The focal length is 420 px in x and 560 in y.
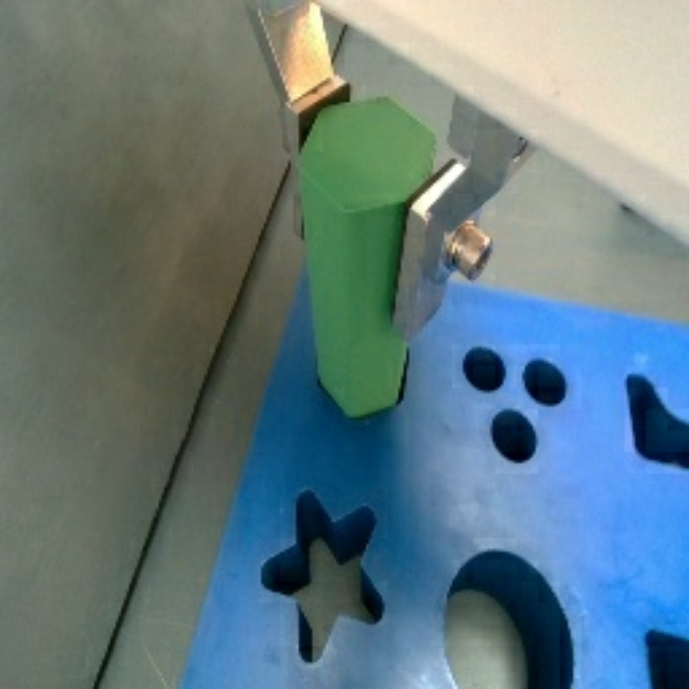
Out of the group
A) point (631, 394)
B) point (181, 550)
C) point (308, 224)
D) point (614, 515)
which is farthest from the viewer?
point (181, 550)

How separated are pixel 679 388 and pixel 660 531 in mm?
54

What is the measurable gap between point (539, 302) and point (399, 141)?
0.393 ft

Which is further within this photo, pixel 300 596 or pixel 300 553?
pixel 300 596

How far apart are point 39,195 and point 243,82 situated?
0.167 meters

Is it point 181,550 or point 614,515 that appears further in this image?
point 181,550

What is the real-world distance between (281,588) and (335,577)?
33mm

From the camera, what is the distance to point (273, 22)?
0.119 meters

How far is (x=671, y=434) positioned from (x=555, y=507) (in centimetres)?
6.6

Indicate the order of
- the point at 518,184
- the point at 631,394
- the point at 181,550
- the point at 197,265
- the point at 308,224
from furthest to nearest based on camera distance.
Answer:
the point at 518,184 → the point at 197,265 → the point at 181,550 → the point at 631,394 → the point at 308,224

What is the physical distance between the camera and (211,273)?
0.893 feet

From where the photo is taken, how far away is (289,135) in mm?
135

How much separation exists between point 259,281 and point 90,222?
10.6cm

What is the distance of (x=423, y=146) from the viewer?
4.86 inches

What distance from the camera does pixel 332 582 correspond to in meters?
0.203

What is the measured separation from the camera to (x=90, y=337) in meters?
0.212

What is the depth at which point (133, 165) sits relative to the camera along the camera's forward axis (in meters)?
0.246

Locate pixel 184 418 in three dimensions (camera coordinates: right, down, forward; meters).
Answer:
(-0.087, 0.030, 0.241)

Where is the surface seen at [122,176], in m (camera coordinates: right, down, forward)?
(-0.122, -0.074, 0.240)

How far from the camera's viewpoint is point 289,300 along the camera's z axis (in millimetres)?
284

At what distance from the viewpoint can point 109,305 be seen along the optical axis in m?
0.222

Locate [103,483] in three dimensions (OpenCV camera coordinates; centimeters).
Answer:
(-11.3, 5.0, 20.4)
